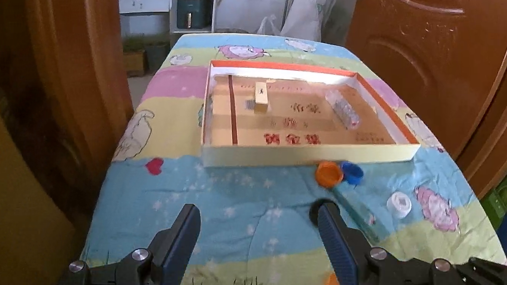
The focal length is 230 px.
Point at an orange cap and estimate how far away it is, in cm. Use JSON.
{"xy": [329, 173], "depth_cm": 25.7}
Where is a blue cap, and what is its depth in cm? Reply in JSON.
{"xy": [353, 173], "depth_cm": 26.6}
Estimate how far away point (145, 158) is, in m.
0.246
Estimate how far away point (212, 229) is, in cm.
19.9
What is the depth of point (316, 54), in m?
0.596
